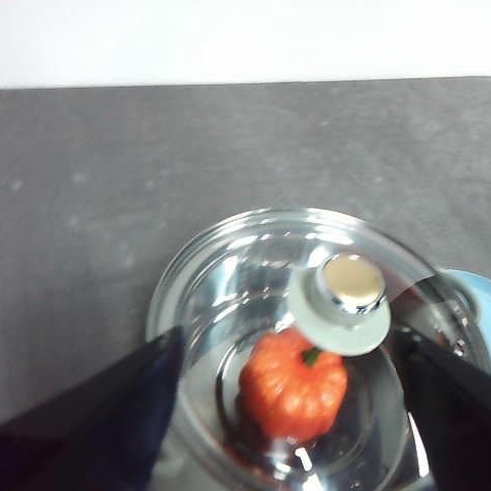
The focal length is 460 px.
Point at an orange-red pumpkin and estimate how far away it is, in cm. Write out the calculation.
Pixel: (292, 384)
Edges: (247, 362), (336, 417)
Size in pixels = sqrt((336 - 247)^2 + (417 - 362)^2) = 105 px
Physical size: about 7.5 cm
Distance = focal length * physical size / size in pixels = 460 * 7.5 / 105 = 32.9 cm
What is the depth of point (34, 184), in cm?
54.0
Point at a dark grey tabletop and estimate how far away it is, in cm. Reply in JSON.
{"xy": [160, 175], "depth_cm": 59.8}
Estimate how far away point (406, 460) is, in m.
0.333
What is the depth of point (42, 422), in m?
0.080
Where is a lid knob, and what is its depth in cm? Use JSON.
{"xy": [342, 301], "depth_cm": 27.6}
